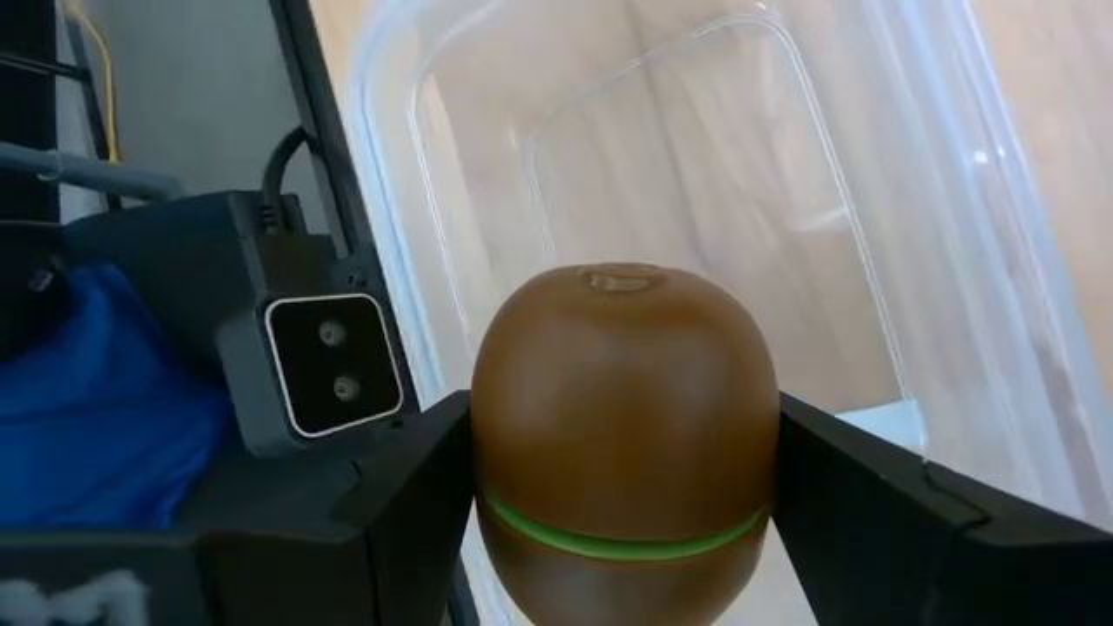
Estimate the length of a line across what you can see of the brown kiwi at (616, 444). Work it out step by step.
Actual size ≈ 4.7 cm
Opposite edges: (475, 444), (776, 444)
Apparent size = 776 - 475 = 301 px
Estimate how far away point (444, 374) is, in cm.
13.4
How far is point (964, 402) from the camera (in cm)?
13.4
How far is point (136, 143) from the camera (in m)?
1.662
